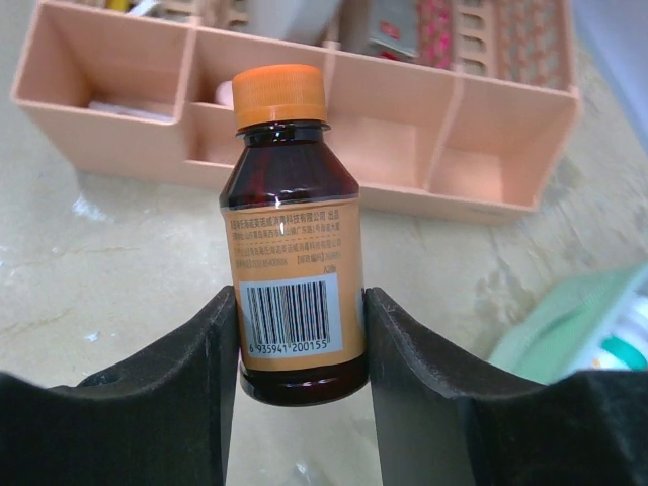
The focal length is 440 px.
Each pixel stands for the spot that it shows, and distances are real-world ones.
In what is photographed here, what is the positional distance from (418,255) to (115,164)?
0.727 ft

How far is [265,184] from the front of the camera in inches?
4.53

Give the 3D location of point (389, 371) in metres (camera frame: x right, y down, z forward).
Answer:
(0.016, 0.031, 0.106)

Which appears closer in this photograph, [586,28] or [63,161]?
[63,161]

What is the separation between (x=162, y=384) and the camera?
6.7cm

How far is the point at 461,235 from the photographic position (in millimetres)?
344

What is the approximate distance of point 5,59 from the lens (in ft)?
1.014

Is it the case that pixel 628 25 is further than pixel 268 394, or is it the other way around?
pixel 628 25

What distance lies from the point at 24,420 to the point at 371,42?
27.5cm

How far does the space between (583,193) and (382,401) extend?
1.118 ft

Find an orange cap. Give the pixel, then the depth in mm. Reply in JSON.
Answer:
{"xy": [279, 97], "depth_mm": 118}

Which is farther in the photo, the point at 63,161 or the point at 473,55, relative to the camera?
the point at 473,55

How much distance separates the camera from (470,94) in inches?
11.15

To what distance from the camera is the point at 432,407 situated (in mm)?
69

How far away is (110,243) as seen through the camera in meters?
0.293

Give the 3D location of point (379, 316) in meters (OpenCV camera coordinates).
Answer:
(0.015, 0.020, 0.118)

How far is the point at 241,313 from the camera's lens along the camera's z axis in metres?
0.124

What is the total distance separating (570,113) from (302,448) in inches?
10.91
